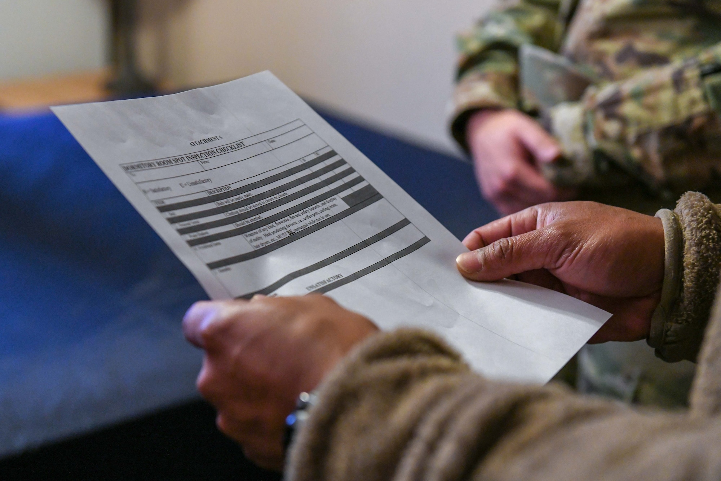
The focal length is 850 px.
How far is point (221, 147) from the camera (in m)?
0.458
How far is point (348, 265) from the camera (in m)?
0.444
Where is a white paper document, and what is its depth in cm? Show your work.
Position in the image: (312, 224)
Endpoints: (61, 107), (571, 354)
Apparent span = √((571 − 61)² + (354 − 107)²) = 567 px
Physical span ≈ 29.7 cm
Depth = focal length × physical span / apparent span = 850 × 29.7 / 567 = 44.5 cm
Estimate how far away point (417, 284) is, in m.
0.451
